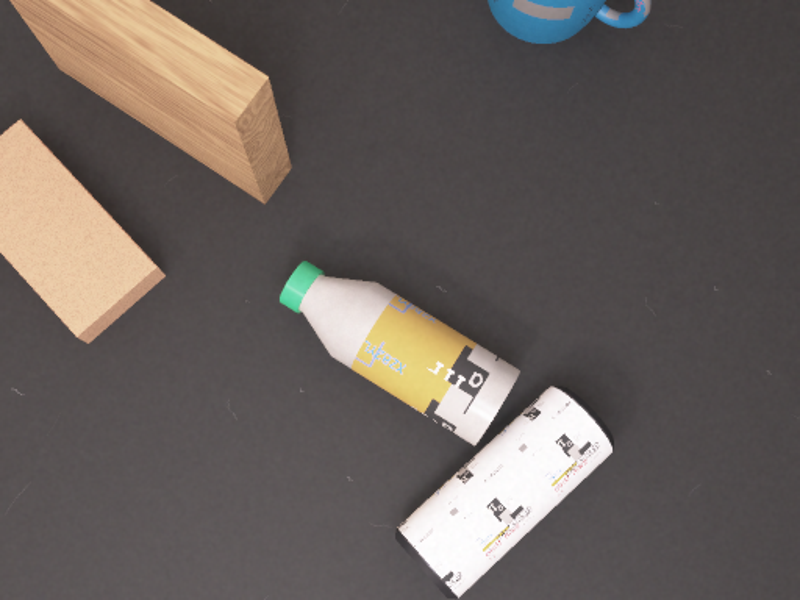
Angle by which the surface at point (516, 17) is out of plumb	5°
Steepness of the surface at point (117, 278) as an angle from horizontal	0°
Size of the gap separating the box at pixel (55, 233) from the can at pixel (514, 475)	22 centimetres
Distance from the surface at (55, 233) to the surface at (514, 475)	32 centimetres
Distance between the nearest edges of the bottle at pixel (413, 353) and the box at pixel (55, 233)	8 centimetres
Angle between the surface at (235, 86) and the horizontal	0°
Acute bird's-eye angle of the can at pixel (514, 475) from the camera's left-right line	42°
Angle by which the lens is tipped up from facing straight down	12°
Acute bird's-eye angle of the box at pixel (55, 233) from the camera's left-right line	46°
